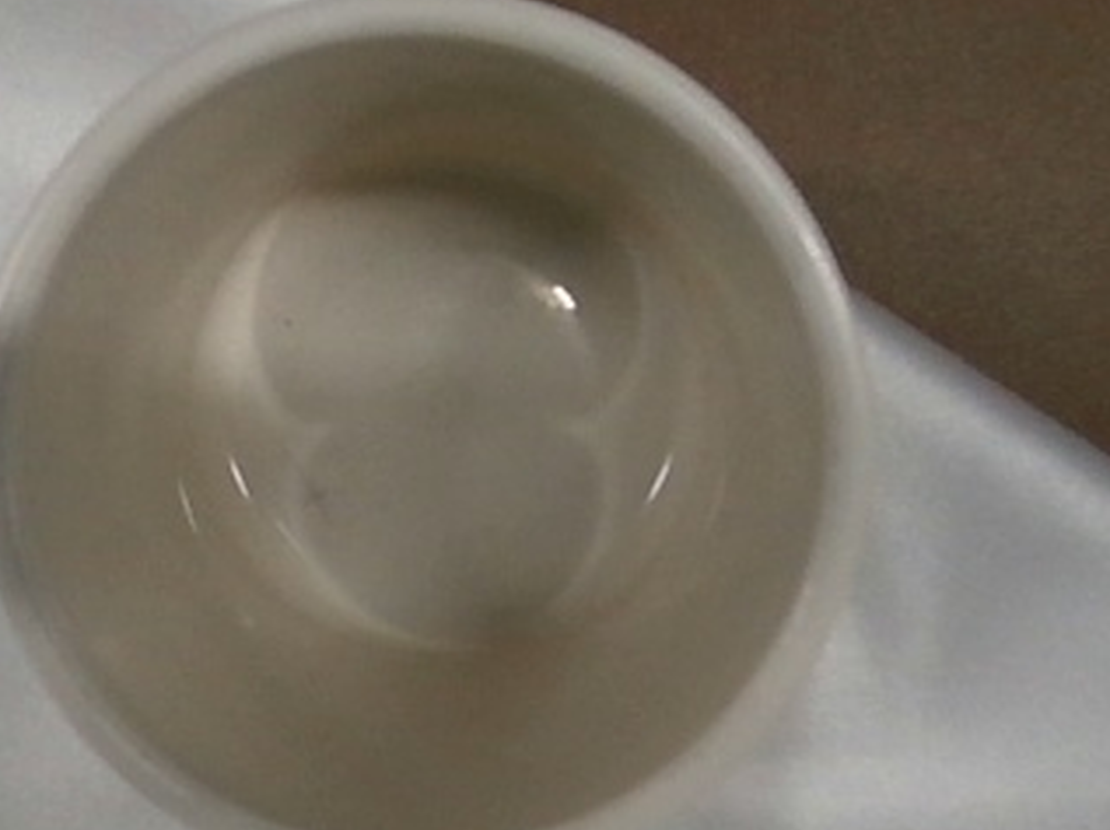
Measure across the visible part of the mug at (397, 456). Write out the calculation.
Actual size ≈ 13.1 cm
Edges: (74, 724), (765, 152)
Size in pixels = √((765 - 74)² + (724 - 152)²) = 897 px
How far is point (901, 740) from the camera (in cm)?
22.3
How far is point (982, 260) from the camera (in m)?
0.216
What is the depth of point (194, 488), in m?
0.212
